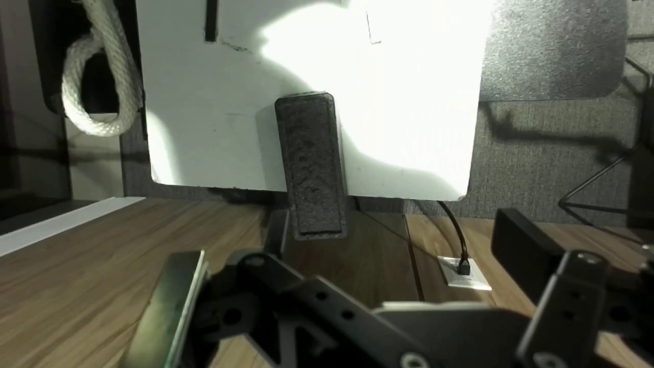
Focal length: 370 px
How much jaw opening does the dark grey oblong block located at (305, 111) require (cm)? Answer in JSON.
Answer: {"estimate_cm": 4.8}
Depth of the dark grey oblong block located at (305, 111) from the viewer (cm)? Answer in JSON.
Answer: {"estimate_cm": 30.3}
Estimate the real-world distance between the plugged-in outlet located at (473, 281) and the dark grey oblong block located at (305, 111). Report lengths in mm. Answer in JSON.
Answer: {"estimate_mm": 626}
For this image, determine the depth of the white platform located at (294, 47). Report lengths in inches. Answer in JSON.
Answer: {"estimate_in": 12.6}
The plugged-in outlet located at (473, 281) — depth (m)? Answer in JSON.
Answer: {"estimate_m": 0.774}
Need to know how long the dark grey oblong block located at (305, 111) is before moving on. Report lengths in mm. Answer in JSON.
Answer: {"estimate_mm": 123}
